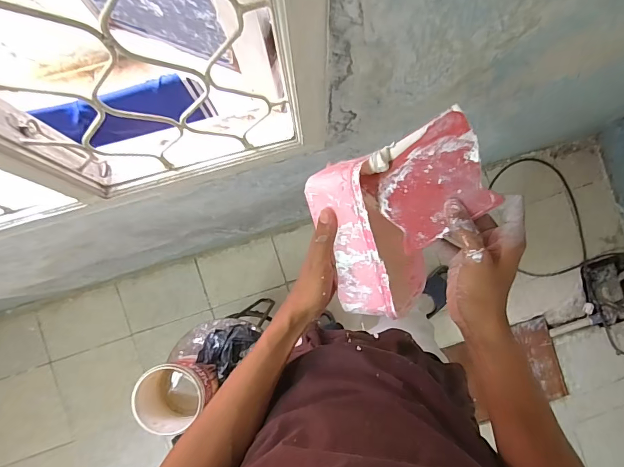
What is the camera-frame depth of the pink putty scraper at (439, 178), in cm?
39.3
